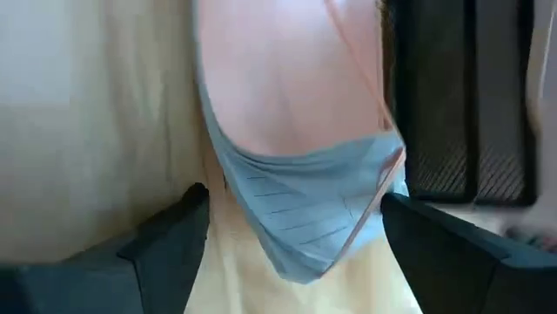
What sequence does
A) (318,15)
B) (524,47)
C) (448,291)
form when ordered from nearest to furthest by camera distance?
1. (448,291)
2. (318,15)
3. (524,47)

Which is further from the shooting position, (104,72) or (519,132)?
(519,132)

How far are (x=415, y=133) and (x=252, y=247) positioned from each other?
6.24 inches

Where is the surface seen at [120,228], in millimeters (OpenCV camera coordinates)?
(-48, 22, 86)

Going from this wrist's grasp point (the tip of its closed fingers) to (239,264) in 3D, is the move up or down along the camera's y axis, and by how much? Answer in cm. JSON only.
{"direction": "down", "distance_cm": 2.5}

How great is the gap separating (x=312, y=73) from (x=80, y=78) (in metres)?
0.093

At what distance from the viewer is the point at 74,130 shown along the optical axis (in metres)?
0.079

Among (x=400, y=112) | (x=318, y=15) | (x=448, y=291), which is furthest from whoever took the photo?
(x=400, y=112)

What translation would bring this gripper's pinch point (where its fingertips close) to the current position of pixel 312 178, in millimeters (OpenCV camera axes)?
(3, -10, 1)

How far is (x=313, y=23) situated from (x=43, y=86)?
11.1cm

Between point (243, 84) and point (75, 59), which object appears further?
point (243, 84)

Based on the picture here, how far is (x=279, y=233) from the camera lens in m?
0.106

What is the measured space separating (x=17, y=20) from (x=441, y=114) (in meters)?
0.222

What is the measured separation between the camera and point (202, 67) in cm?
10.1

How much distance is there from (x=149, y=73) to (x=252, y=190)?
53 mm

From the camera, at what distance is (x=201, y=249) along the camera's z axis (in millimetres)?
95

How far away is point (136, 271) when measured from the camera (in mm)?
58

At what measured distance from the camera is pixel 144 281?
62 millimetres

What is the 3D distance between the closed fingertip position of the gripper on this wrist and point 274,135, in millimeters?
31

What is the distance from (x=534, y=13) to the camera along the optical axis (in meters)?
0.158

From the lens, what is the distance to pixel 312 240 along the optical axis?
0.355ft

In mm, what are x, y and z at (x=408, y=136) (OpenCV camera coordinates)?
(100, -15, 216)

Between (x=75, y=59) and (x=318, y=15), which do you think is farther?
(x=318, y=15)

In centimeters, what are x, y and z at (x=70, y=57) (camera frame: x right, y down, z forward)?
(-5.8, -2.8, 7.9)

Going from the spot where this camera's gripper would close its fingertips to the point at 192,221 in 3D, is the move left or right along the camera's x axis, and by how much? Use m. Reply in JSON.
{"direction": "left", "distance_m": 0.036}

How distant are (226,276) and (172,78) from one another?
7.6 centimetres

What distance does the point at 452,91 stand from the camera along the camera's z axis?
0.631 feet
